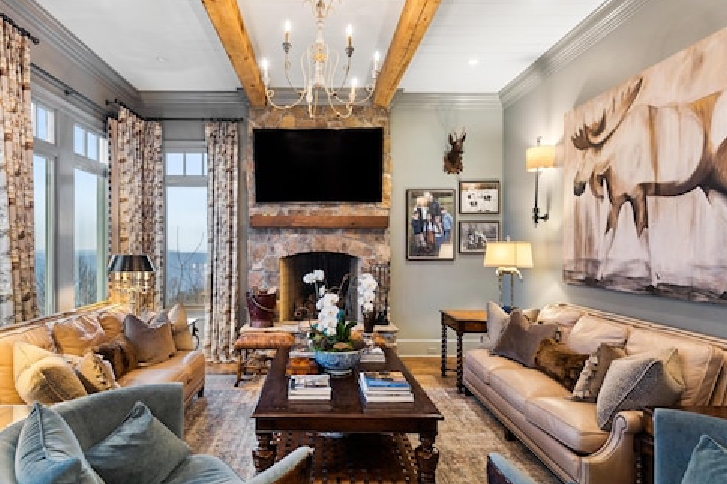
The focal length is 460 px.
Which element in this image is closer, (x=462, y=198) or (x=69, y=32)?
(x=69, y=32)

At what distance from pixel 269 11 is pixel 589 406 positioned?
3.45 m

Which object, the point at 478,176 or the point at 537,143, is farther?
the point at 478,176

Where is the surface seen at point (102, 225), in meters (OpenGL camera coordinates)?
(-2.91, 0.18, -4.88)

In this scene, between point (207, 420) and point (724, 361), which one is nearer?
point (724, 361)

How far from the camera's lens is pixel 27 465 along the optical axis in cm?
113

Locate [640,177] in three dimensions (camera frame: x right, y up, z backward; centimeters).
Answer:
(187, 44, -334)

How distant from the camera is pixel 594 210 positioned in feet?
12.7

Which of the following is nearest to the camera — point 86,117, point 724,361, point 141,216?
point 724,361

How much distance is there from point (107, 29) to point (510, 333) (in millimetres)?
4197

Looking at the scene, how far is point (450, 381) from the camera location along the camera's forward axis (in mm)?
4860

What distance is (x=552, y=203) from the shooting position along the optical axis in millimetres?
4660

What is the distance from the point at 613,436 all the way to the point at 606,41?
2.99m

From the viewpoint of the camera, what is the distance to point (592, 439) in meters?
2.50

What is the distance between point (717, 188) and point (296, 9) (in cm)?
295

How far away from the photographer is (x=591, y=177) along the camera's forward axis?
12.9 ft

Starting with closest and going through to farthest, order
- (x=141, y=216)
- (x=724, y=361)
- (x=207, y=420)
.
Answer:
1. (x=724, y=361)
2. (x=207, y=420)
3. (x=141, y=216)

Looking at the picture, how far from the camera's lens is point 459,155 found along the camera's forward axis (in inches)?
225

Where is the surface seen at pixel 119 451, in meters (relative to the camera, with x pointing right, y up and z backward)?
(-0.92, -0.79, -1.63)

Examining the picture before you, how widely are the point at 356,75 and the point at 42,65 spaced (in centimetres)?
289

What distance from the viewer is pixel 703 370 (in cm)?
252

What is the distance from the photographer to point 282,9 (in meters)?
3.47

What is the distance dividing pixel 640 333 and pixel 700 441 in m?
1.39
